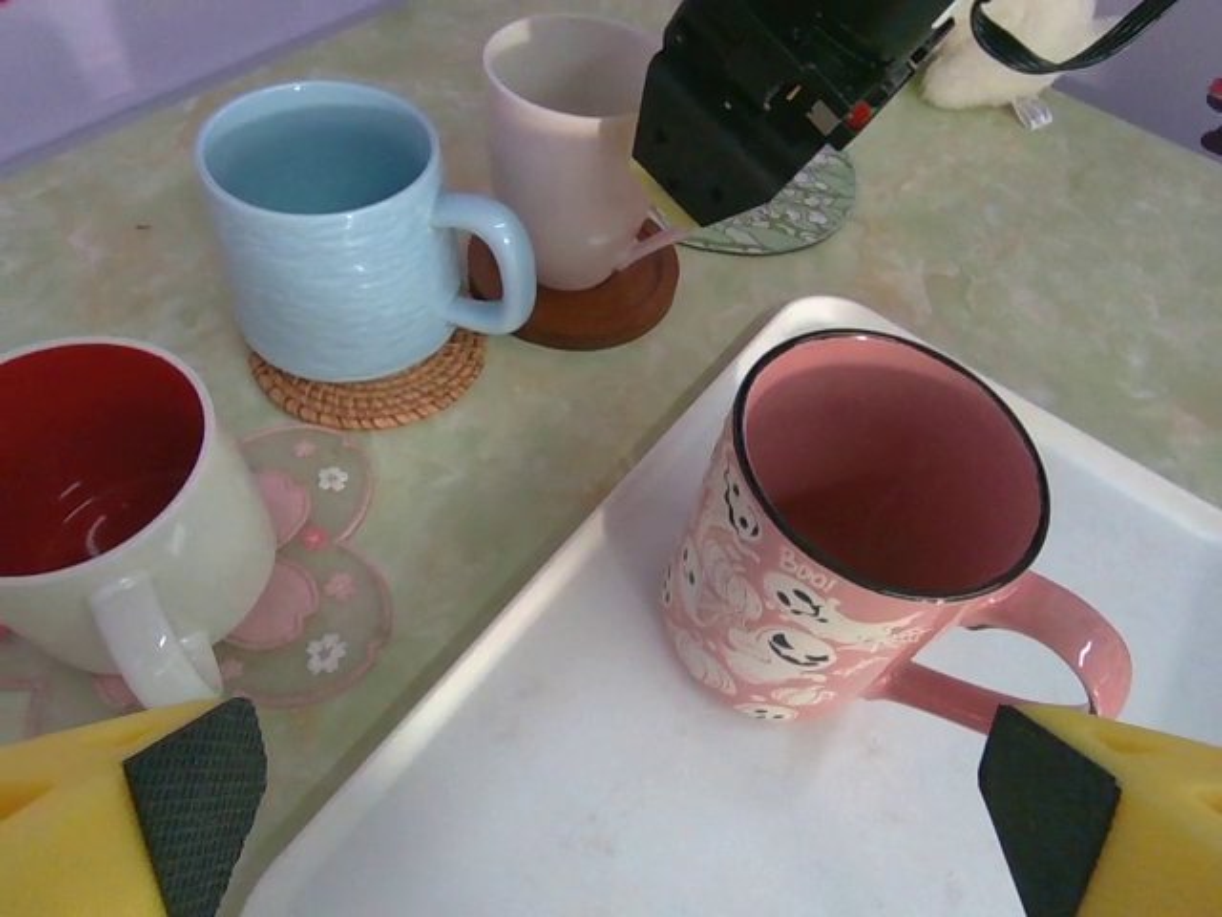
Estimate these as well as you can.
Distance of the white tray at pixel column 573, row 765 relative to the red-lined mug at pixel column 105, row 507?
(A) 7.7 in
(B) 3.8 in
A
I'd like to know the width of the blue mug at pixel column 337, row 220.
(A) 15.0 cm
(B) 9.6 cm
B
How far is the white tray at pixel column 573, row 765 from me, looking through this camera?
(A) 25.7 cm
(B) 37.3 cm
A
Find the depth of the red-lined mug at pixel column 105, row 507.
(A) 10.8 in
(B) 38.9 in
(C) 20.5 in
A
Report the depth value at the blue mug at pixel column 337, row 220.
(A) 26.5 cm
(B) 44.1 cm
A
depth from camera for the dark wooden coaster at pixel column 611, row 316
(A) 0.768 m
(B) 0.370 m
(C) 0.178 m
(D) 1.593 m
B
